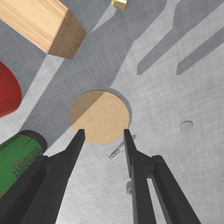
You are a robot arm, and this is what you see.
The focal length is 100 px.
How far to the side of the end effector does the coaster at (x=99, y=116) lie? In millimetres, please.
12 mm left

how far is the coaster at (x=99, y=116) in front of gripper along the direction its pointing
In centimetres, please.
5.2 cm

